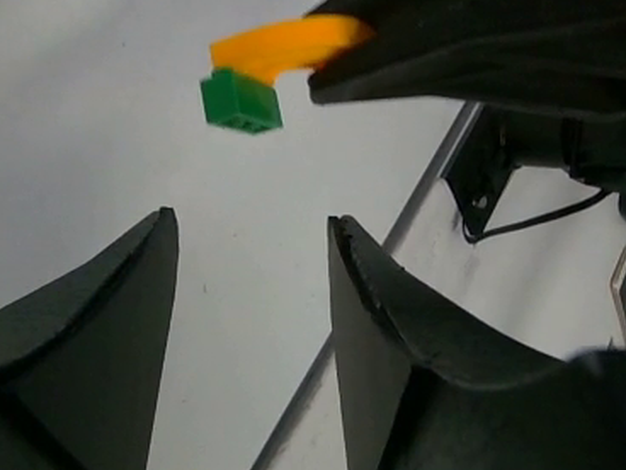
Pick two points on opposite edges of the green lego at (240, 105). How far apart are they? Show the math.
Actual span ≈ 1.1 cm
Endpoints: (235, 128), (248, 77)
Span in pixels = √((248 − 235)² + (128 − 77)²) = 53 px
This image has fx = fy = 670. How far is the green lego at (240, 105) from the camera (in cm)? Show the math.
Distance = focal length × actual span / span in pixels = 670 × 1.1 / 53 = 13.9 cm
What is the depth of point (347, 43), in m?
0.145
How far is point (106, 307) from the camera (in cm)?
9.3
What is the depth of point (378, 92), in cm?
15.4
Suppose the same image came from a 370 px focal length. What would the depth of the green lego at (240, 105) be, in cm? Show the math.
Distance = focal length × actual span / span in pixels = 370 × 1.1 / 53 = 7.7 cm
